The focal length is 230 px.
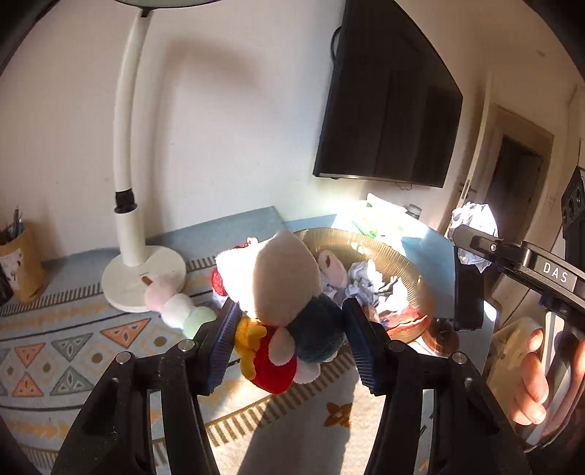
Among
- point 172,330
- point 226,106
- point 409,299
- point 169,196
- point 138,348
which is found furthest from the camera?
point 169,196

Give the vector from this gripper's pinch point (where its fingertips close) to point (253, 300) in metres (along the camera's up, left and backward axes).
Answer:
(0.008, 0.017, 0.029)

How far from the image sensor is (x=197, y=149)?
1.218 feet

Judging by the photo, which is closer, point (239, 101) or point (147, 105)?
point (147, 105)

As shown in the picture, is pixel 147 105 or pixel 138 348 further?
pixel 147 105

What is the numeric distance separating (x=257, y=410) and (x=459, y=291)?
34.0 cm

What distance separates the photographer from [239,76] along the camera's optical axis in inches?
13.09

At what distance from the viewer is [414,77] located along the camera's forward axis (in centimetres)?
44.7

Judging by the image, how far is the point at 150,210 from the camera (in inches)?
14.64

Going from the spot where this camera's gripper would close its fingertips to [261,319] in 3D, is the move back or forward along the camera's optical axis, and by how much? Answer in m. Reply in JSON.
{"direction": "back", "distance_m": 0.030}

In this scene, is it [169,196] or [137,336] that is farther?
[169,196]

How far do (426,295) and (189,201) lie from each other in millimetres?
472

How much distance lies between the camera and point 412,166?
0.67 meters

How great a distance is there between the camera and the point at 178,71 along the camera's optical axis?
26.5cm

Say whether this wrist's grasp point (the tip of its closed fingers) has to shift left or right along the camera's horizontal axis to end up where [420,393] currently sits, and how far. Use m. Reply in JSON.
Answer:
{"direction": "right", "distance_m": 0.040}

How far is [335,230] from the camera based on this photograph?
43.8cm

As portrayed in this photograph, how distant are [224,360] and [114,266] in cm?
35.7

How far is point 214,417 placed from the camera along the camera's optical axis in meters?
0.18

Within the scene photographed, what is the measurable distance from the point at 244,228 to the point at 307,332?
1.361 feet

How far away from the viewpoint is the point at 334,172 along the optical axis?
46.5 cm

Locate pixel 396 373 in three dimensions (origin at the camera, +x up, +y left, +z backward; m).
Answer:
(-0.044, -0.036, -0.061)

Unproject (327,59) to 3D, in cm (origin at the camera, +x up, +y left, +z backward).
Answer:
(44.4, -9.1, -40.0)

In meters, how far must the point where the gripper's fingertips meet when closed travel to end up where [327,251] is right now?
0.20

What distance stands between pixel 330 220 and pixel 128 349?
1.997ft

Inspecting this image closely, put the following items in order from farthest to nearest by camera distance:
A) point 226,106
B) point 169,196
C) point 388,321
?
point 169,196 → point 226,106 → point 388,321

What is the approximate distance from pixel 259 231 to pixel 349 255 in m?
0.21

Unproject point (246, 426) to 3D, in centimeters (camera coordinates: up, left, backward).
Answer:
(-19.4, 4.6, -17.7)
